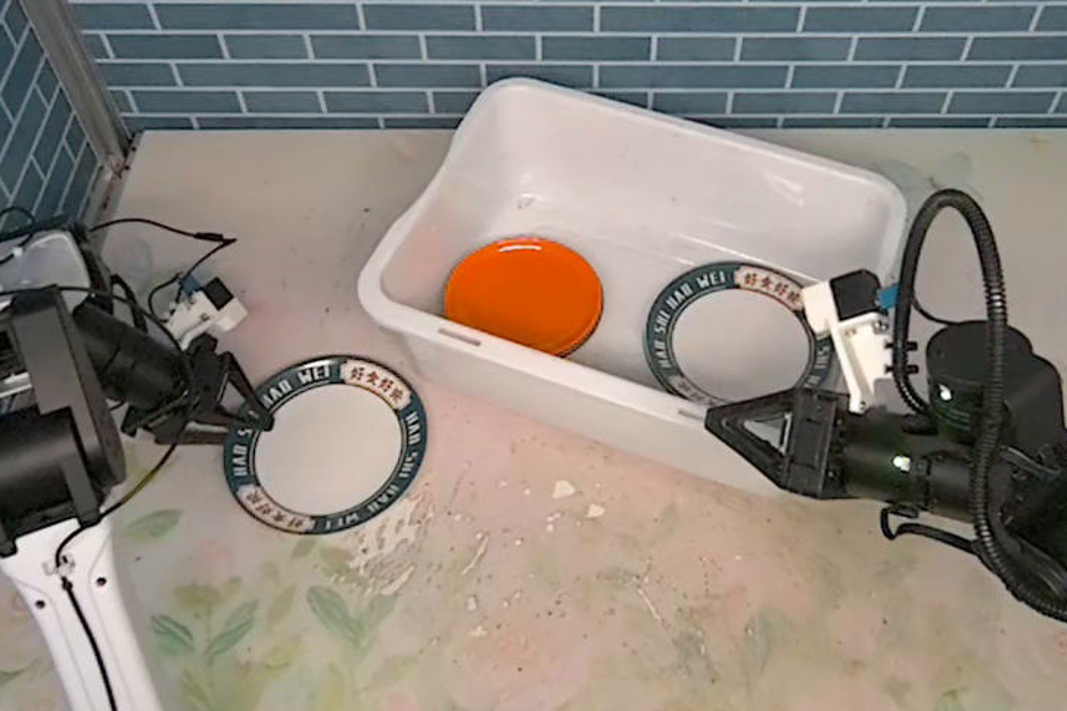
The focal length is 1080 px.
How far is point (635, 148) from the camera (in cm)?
107.8
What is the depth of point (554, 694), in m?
0.847
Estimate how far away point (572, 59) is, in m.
1.185
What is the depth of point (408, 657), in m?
0.869
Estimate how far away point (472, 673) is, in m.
0.859
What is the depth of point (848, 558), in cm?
92.1
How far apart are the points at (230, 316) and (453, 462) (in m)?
0.242
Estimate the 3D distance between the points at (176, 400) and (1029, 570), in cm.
65.6
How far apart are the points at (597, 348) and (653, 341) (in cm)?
5.4
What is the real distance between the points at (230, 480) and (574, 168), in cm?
45.0
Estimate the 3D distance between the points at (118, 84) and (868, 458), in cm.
94.3
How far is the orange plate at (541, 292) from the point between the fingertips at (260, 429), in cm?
29.0
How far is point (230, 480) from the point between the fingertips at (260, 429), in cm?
5.3
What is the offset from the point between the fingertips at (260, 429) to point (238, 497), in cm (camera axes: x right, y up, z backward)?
-0.7, -5.1, 4.1
